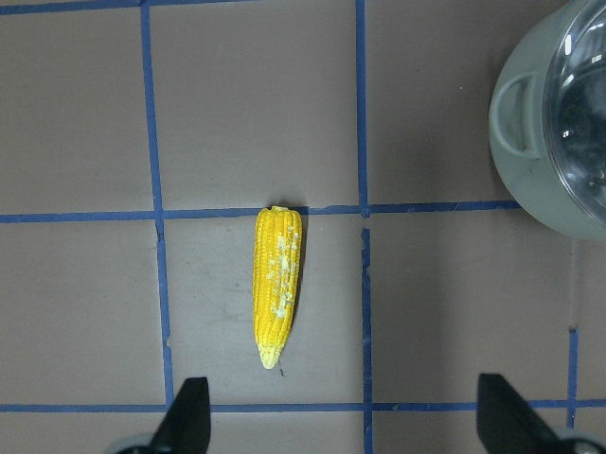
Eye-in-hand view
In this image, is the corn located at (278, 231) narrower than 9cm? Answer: Yes.
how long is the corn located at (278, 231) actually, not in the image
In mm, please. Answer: 181mm.
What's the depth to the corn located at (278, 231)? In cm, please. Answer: 46.1cm.
